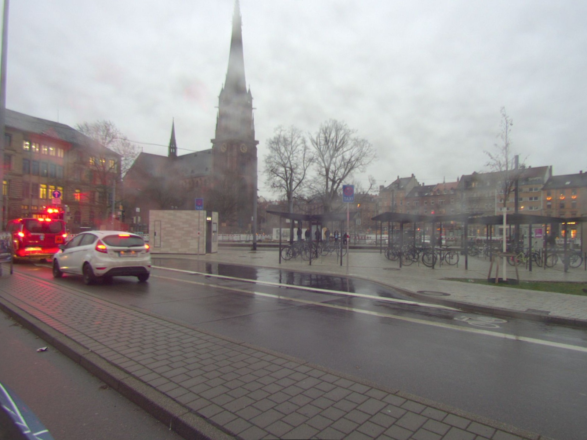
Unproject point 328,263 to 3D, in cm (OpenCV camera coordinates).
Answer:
(184, 220, 1889)

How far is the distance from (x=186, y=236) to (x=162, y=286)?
339 cm

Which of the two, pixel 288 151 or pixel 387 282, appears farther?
pixel 288 151

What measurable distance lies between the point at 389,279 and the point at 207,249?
15530 mm

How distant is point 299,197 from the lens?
204 ft

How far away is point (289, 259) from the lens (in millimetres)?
19743

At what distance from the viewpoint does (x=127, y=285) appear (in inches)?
394

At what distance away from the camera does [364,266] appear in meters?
18.0

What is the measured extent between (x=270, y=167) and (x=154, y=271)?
5268 cm

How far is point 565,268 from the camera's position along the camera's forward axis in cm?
1747

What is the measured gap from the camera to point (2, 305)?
268 inches

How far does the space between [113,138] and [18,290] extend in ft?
216

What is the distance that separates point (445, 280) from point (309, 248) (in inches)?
373

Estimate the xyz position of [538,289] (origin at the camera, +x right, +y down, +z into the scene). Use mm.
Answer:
(7150, 1954, 10524)

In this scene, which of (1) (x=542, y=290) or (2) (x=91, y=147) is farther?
(2) (x=91, y=147)

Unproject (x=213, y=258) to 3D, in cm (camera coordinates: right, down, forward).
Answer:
(-467, 221, 2163)

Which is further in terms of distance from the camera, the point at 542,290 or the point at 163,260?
the point at 163,260

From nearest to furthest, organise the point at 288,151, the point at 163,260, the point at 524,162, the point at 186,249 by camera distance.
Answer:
the point at 524,162 → the point at 163,260 → the point at 186,249 → the point at 288,151

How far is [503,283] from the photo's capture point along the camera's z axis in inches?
459

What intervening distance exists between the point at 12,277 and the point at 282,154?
2430 inches

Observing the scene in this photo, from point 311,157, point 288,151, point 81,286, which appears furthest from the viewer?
point 311,157

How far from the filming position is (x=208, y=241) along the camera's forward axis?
24753mm

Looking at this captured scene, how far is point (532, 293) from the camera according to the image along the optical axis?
30.8 ft
